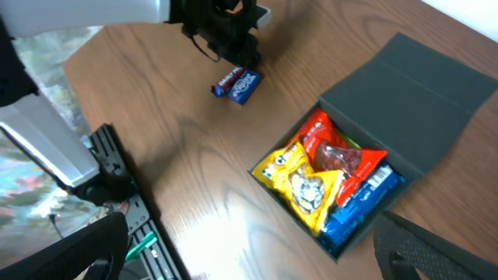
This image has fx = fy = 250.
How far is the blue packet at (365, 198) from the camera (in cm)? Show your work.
Actual size ≈ 16.3 cm
Edges: (322, 243), (392, 171)
Size in pixels = √((392 − 322)² + (243 − 171)²) = 100 px
Depth = focal length × actual size ÷ size in pixels = 250 × 16.3 ÷ 100 = 40.8 cm
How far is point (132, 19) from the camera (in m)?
0.323
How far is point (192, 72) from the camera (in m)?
0.655
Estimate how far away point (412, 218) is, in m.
0.420
